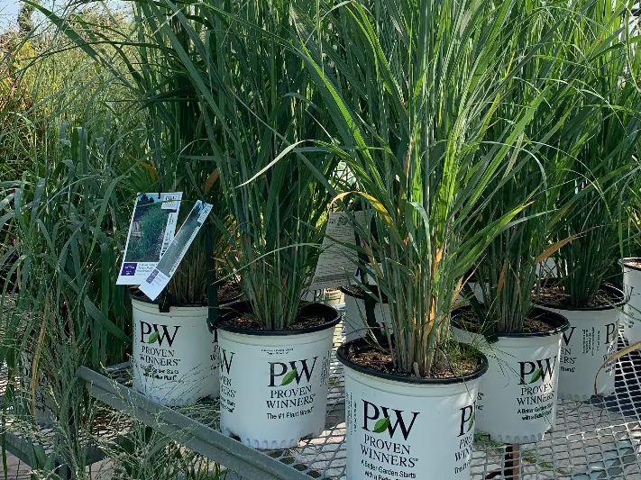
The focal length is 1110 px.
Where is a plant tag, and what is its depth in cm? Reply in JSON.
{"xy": [176, 250], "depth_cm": 176.2}
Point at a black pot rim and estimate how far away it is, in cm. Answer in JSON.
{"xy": [404, 377], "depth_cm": 143.0}
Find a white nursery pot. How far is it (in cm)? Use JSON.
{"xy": [276, 380], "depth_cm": 161.5}
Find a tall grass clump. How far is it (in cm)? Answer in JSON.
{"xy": [436, 52], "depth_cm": 141.1}
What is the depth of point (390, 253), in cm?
153.1
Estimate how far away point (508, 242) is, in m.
1.69
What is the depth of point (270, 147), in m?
1.67
